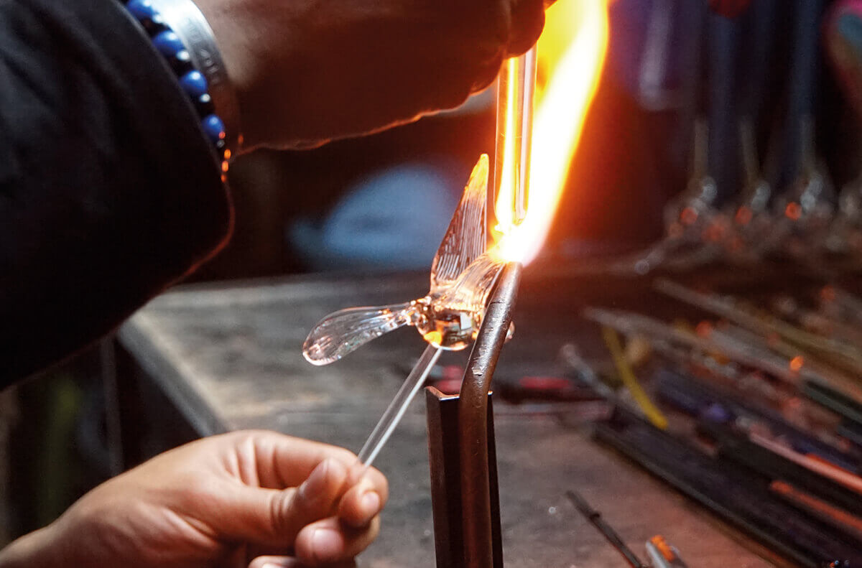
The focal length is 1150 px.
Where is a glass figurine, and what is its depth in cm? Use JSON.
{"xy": [444, 294], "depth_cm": 46.4}
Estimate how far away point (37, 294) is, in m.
0.366
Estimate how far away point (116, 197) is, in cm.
37.0
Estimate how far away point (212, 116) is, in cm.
38.7
